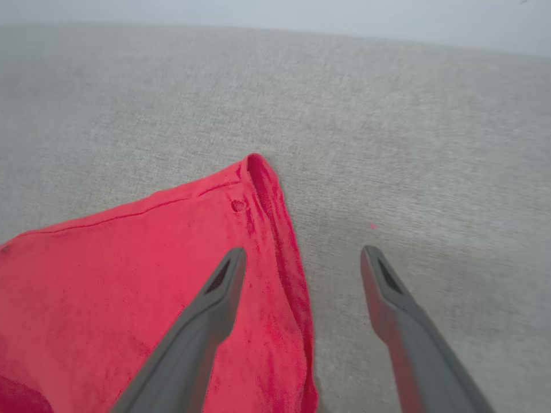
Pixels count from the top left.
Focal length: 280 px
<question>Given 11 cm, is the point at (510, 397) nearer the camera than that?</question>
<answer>Nope</answer>
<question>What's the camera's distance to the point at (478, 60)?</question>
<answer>22.8 cm</answer>
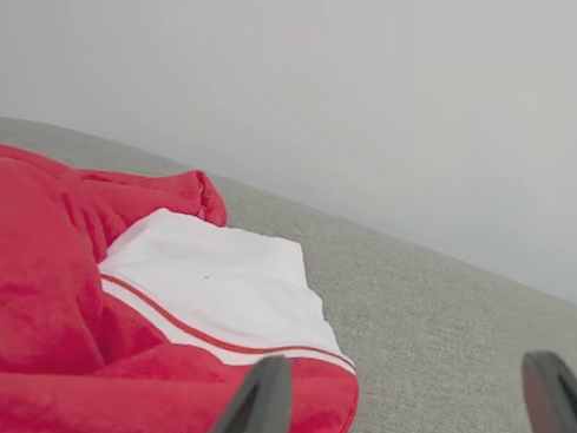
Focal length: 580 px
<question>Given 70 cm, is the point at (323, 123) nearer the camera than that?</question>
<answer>Yep</answer>
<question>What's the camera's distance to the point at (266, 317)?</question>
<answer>29.0 cm</answer>
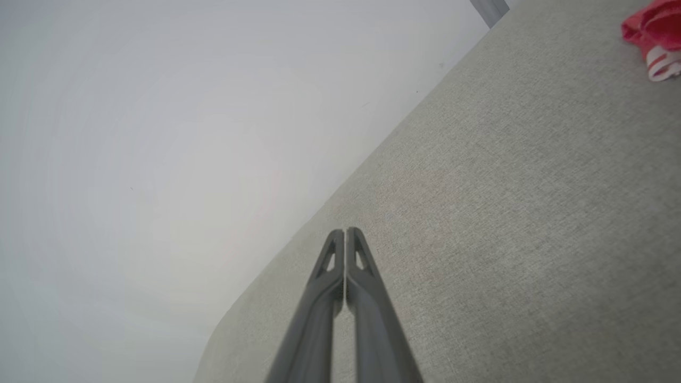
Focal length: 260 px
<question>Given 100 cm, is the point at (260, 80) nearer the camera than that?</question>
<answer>Yep</answer>
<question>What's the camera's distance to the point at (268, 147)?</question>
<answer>59.3 cm</answer>
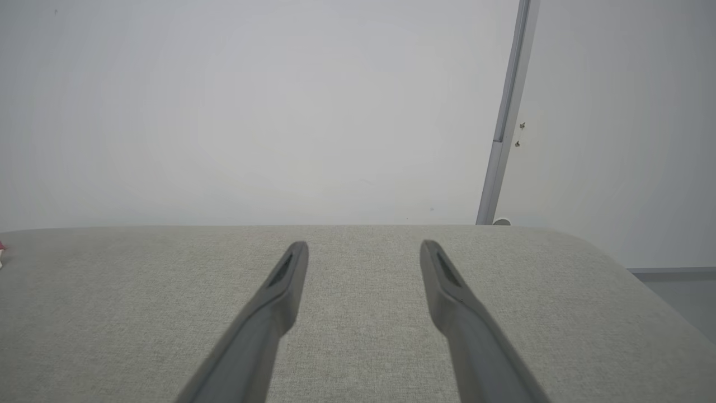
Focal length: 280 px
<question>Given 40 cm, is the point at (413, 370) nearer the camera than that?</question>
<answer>Yep</answer>
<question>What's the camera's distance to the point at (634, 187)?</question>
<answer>62.5 cm</answer>
